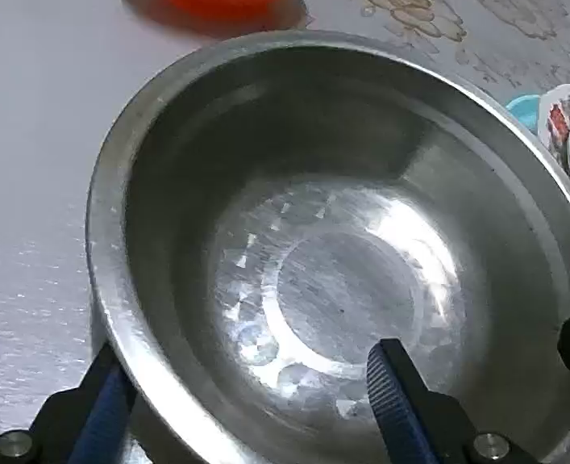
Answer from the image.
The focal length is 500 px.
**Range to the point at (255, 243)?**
0.181 metres

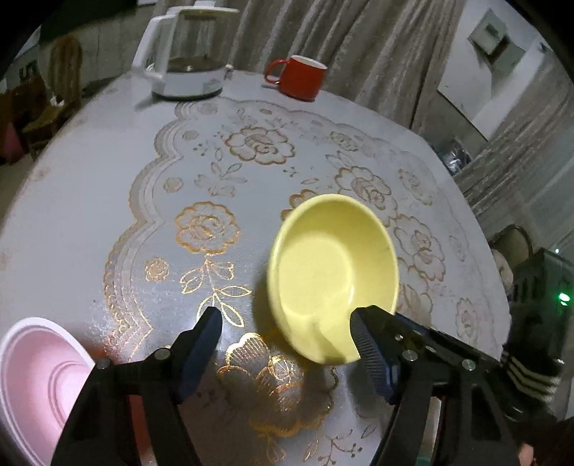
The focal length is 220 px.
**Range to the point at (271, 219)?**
0.207 metres

